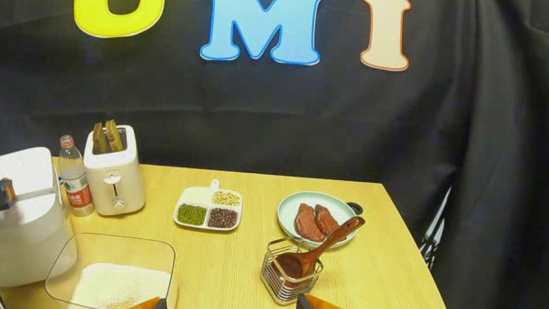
How far does point (205, 188) lie from the point of view of this shot? Measure in millimeters. About 767 mm
What's the distance to the bottle at pixel (73, 184) from the camera position? Measure in millimeters. About 543 mm
How far does the camera sit from point (153, 265)? Measure in millimeters. About 481 mm
The rice cooker at pixel (21, 220) is how far from the camera? Measure in millimeters. About 317 mm
What's the camera's distance to the wooden spoon at pixel (319, 247)? Measure in millimeters. About 447 mm
Give me the range from the camera to the white toaster at pixel (115, 177). Measure in millimeters. About 565 mm
Depth to point (123, 188), please. Measure in millimeters. About 588 mm
